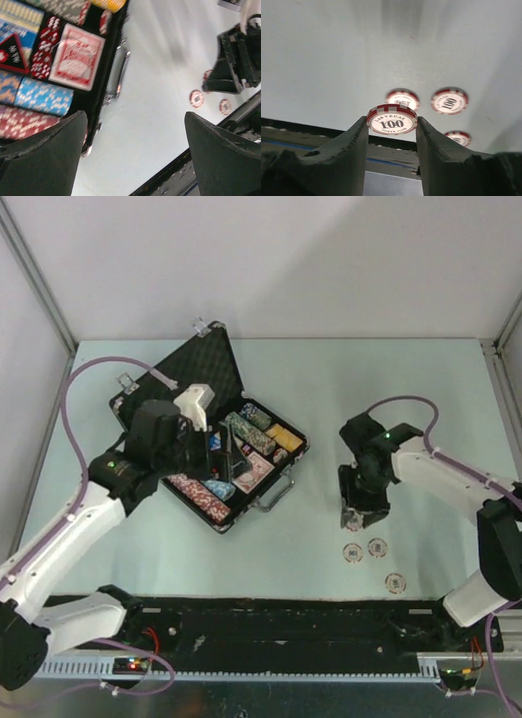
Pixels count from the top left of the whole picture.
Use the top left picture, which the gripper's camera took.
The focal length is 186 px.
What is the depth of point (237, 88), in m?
0.295
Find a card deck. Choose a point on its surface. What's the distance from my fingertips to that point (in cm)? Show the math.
Where the fingertips would meet: pixel (133, 115), depth ≈ 14.9 cm
Card deck: pixel (77, 56), depth ≈ 28.8 cm
Ahead = object depth - fingertip depth = 28.8 - 14.9 = 13.9 cm
Right of the fingertips ≈ -9.0 cm
Down from the fingertips ≈ -7.4 cm
Total distance = √(ahead² + right² + down²) = √(13.9² + (-9.0)² + (-7.4)²) = 18.1 cm
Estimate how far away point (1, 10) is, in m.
0.246
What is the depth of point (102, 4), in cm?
30.5
